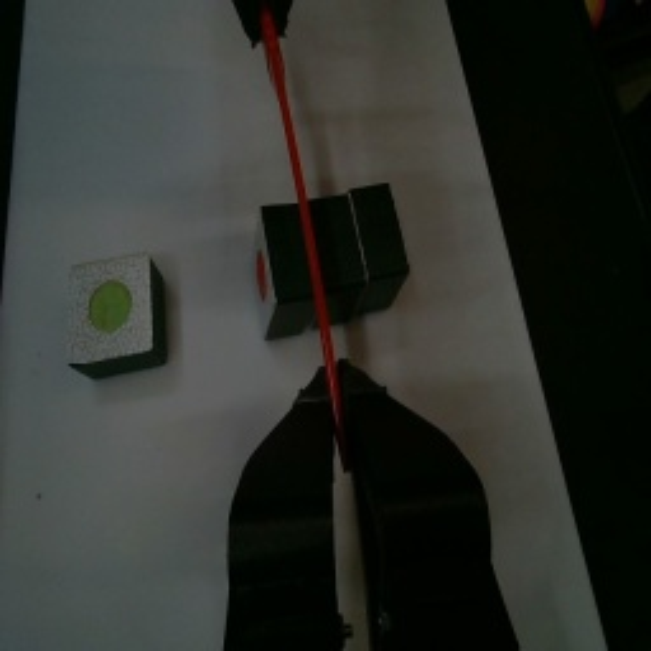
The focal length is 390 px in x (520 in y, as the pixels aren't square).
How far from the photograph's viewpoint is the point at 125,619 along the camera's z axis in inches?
6.46

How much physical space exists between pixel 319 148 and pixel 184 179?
0.245ft

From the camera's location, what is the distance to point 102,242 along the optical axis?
19.8 centimetres

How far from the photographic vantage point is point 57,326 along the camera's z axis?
187 millimetres

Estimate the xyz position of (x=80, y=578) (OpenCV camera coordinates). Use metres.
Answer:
(-0.105, 0.079, 0.166)

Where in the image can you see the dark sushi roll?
[331,258]

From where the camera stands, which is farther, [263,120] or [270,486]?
[263,120]

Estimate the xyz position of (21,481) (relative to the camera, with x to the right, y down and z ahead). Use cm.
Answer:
(-13.5, 5.0, 17.2)

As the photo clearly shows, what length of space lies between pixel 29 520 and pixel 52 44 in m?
0.192

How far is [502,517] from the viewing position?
0.619ft

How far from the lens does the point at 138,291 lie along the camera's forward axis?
170 mm

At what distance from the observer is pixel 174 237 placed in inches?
7.95

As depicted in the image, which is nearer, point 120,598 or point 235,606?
point 235,606

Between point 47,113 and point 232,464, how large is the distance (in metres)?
0.175

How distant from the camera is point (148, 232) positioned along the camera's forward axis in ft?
0.661

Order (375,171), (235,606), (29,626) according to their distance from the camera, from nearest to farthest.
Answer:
(235,606) < (29,626) < (375,171)

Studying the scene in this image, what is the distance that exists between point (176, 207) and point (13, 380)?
97 mm

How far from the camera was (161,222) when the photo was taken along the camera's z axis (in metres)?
0.203
